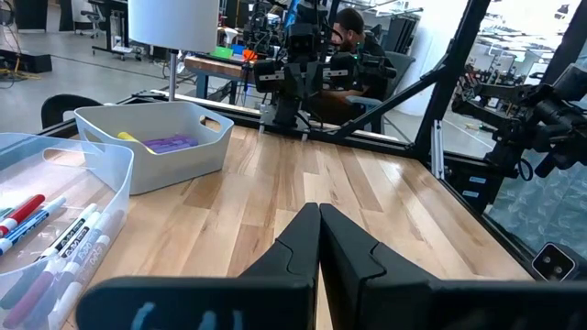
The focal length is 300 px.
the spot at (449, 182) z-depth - 83 cm
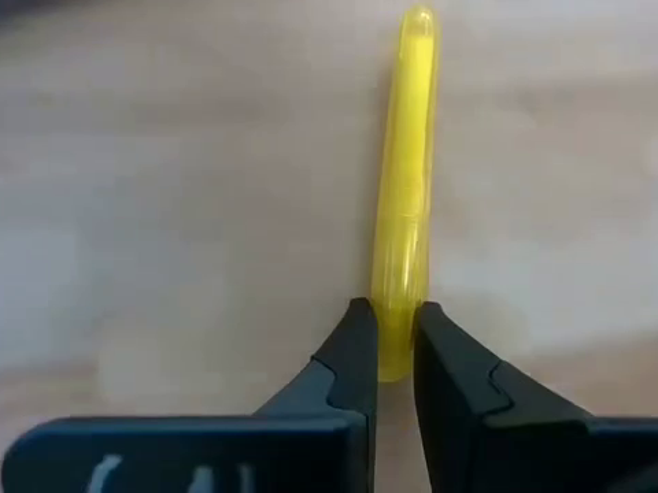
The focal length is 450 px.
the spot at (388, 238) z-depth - 9 cm
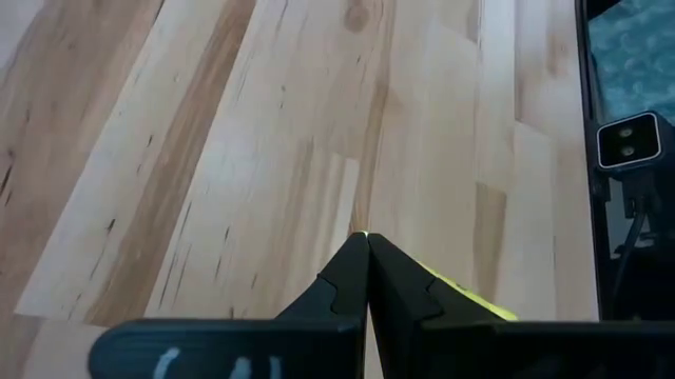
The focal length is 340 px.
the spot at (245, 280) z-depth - 17 cm
